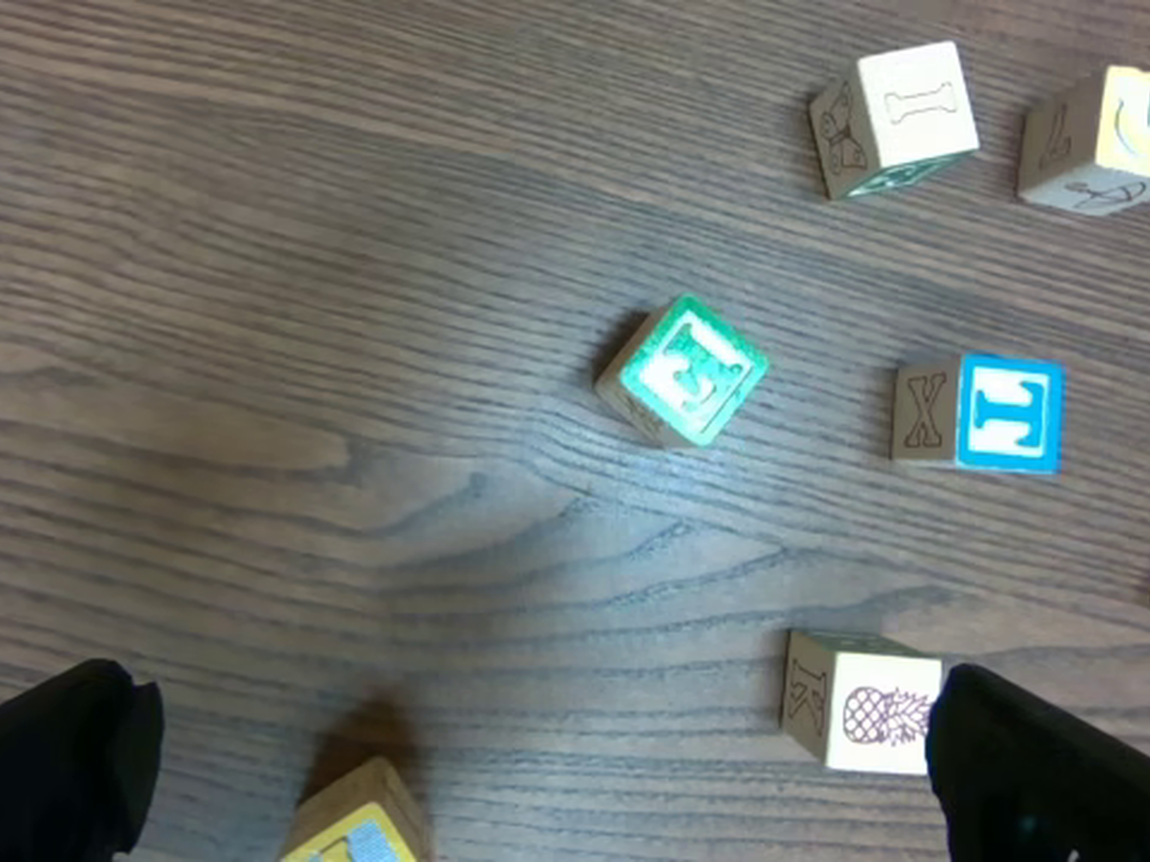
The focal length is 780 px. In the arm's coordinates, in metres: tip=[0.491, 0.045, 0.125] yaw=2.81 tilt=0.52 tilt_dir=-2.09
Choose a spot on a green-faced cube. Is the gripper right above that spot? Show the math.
Green-faced cube: pixel (684, 374)
Spot straight below the gripper: (464, 577)
Error right in the picture ≈ 0.055 m
Error up in the picture ≈ 0.056 m
Picture right, in the arm's axes = (cos(yaw), sin(yaw)) = (cos(2.81), sin(2.81)) = (-0.946, 0.326)
Picture up, in the arm's axes = (-sin(yaw), cos(yaw)) = (-0.326, -0.946)
Move = error right × picture right + error up × picture up = 0.055 × (-0.946, 0.326) + 0.056 × (-0.326, -0.946) = (-0.070, -0.035) m
New position = tip + move = (0.491, 0.045) + (-0.070, -0.035) = (0.421, 0.010) m
Distance to move = √((-0.070)² + (-0.035)²) = 0.078 m
Lined up (within 0.02 m)? 0.078 ≥ 0.02, so no
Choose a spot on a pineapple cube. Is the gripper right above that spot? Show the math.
Pineapple cube: pixel (863, 683)
Spot straight below the gripper: (464, 577)
Error right in the picture ≈ 0.104 m
Error up in the picture ≈ -0.025 m
Picture right, in the arm's axes = (cos(yaw), sin(yaw)) = (cos(2.81), sin(2.81)) = (-0.946, 0.326)
Picture up, in the arm's axes = (-sin(yaw), cos(yaw)) = (-0.326, -0.946)
Move = error right × picture right + error up × picture up = 0.104 × (-0.946, 0.326) + (-0.025) × (-0.326, -0.946) = (-0.090, 0.058) m
New position = tip + move = (0.491, 0.045) + (-0.090, 0.058) = (0.401, 0.103) m
Distance to move = √((-0.090)² + 0.058²) = 0.107 m
Lined up (within 0.02 m)? 0.107 ≥ 0.02, so no
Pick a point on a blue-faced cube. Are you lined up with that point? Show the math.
Blue-faced cube: pixel (976, 403)
Spot straight below the gripper: (464, 577)
Error right in the picture ≈ 0.137 m
Error up in the picture ≈ 0.050 m
Picture right, in the arm's axes = (cos(yaw), sin(yaw)) = (cos(2.81), sin(2.81)) = (-0.946, 0.326)
Picture up, in the arm's axes = (-sin(yaw), cos(yaw)) = (-0.326, -0.946)
Move = error right × picture right + error up × picture up = 0.137 × (-0.946, 0.326) + 0.050 × (-0.326, -0.946) = (-0.146, -0.003) m
New position = tip + move = (0.491, 0.045) + (-0.146, -0.003) = (0.345, 0.042) m
Distance to move = √((-0.146)² + (-0.003)²) = 0.146 m
Lined up (within 0.02 m)? 0.146 ≥ 0.02, so no
